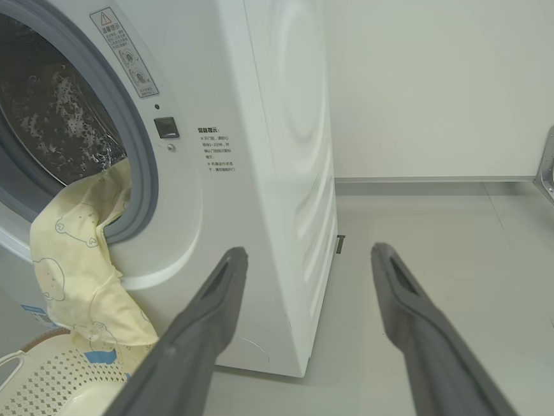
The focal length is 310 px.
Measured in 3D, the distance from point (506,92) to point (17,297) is 117.5 centimetres.
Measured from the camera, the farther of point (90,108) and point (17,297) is point (17,297).
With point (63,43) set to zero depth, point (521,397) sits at 13.5 centimetres.
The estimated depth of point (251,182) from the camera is 32.8 centimetres.
